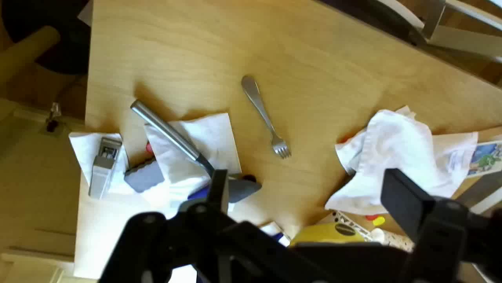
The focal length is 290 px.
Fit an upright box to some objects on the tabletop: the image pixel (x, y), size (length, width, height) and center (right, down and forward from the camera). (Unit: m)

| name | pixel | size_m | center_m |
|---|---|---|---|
| silver fork | [249, 85] | [0.198, 0.028, 0.017] | [0.032, -0.039, 0.557] |

